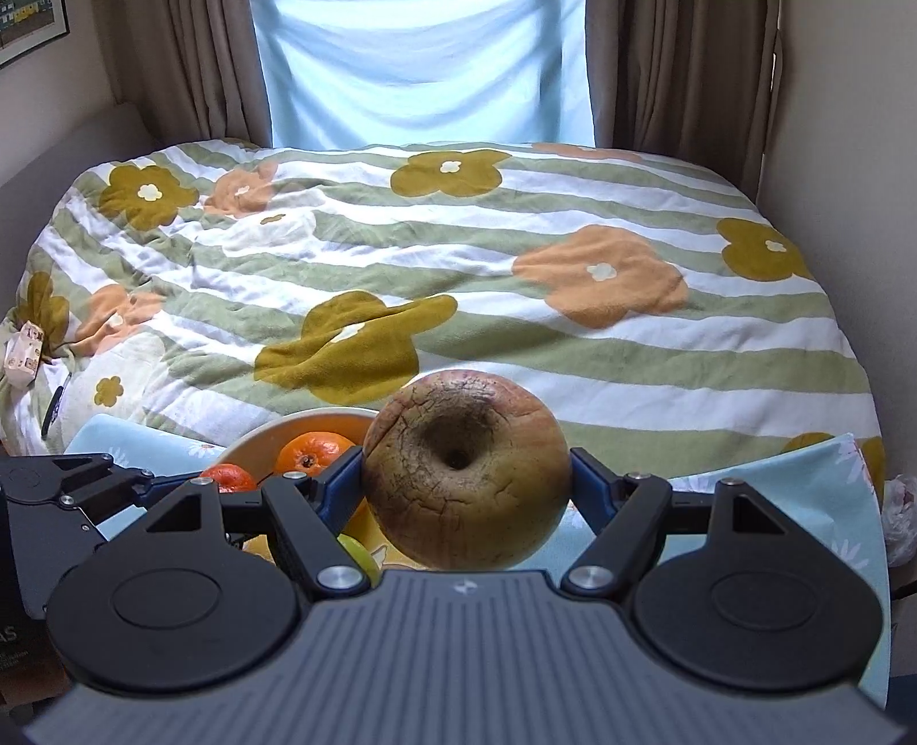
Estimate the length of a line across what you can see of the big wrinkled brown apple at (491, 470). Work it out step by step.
True size ≈ 5.9 cm
Edges: (363, 466), (570, 474)
Size in the image = √((570 − 363)² + (474 − 466)²) = 207 px
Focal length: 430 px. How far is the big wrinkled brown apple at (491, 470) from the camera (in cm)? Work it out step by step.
Depth = focal length × true size ÷ size in the image = 430 × 5.9 ÷ 207 = 12.3 cm
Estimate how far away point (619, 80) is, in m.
1.003
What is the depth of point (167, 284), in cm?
77.7
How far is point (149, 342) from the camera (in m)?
0.641
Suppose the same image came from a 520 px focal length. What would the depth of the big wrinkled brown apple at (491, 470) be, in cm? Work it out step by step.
Depth = focal length × true size ÷ size in the image = 520 × 5.9 ÷ 207 = 14.8 cm
